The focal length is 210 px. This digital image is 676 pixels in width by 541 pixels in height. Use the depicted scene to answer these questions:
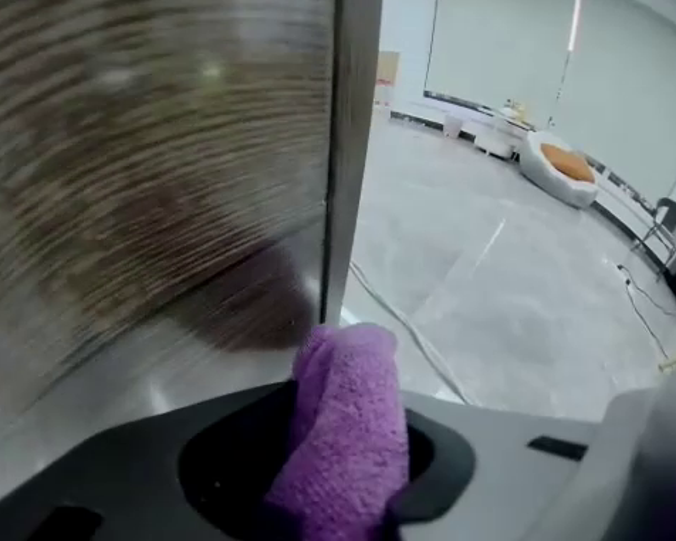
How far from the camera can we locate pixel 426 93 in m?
2.50

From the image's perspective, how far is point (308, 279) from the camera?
0.10 m

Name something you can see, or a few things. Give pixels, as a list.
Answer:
- purple cloth (345, 450)
- door (97, 186)

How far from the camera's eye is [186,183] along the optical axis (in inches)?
1.56

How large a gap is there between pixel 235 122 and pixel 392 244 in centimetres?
66.0

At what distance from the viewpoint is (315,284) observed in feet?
0.36

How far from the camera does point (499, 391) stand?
37.1 centimetres

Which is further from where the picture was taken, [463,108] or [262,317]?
[463,108]

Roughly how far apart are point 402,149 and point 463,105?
6.302ft

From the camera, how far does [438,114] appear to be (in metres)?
2.50

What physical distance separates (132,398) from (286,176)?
97mm

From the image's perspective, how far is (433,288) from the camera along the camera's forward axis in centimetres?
55.6

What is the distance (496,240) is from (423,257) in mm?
403

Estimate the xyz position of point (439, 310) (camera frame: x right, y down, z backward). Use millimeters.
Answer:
(252, 96, -508)

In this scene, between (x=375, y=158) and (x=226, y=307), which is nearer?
(x=226, y=307)

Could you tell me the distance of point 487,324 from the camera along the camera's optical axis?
1.609 feet

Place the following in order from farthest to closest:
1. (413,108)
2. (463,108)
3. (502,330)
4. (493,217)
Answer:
1. (413,108)
2. (463,108)
3. (493,217)
4. (502,330)

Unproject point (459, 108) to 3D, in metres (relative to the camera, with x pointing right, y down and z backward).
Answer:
(1.646, -2.131, -2.305)
